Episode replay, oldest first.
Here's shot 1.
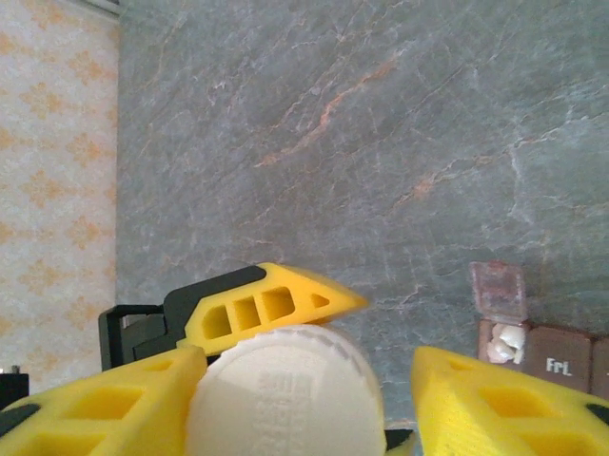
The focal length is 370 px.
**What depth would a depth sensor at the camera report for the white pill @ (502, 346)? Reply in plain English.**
That's 22.0 centimeters.

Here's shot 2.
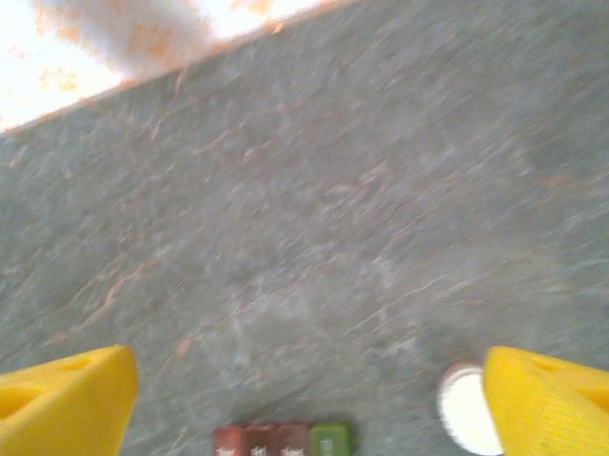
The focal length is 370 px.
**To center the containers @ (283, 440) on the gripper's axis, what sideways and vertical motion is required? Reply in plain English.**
Translate 2.0 centimeters to the left and 20.7 centimeters down.

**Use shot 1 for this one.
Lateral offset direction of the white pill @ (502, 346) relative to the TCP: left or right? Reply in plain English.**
Hmm, right.

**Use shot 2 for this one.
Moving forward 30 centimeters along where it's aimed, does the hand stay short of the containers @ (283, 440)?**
no

